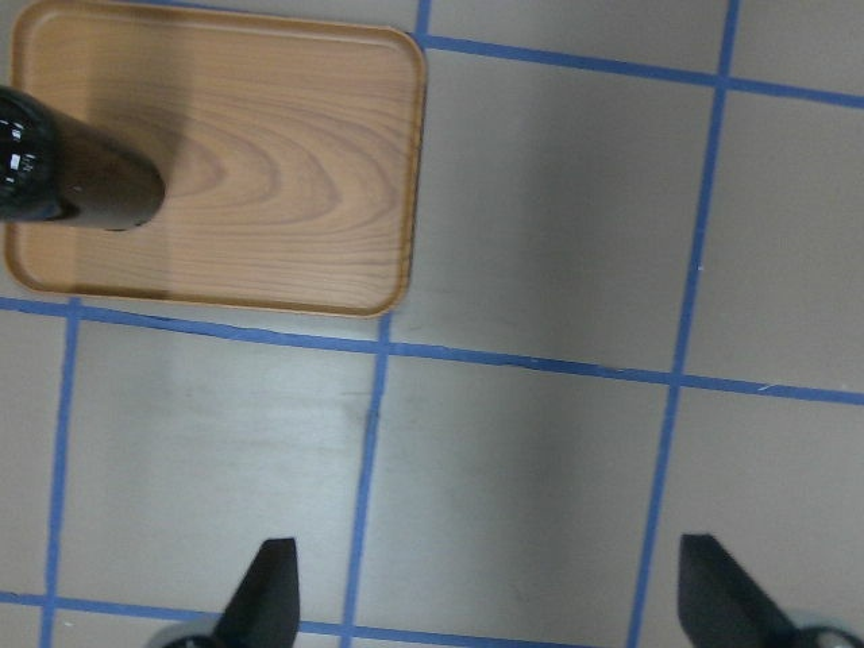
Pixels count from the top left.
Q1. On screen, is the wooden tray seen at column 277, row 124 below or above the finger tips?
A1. above

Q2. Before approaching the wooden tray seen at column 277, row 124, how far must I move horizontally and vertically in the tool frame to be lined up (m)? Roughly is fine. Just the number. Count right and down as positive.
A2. [-0.14, -0.18]

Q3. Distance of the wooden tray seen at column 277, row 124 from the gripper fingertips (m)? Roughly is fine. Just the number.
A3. 0.41

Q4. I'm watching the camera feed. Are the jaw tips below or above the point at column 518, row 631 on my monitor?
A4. above

